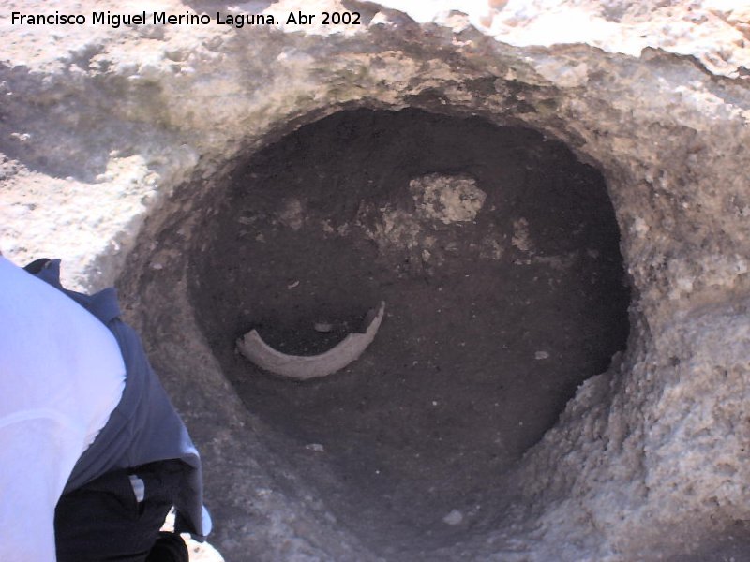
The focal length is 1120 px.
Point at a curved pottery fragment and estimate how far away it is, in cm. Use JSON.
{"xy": [310, 361], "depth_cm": 271.9}
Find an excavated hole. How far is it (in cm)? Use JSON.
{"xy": [442, 308], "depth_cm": 285.2}
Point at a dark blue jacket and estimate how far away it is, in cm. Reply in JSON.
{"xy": [136, 415], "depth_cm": 170.1}
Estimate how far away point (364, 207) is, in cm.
284.4
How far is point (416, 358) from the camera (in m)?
2.786
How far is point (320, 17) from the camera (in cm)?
211.8
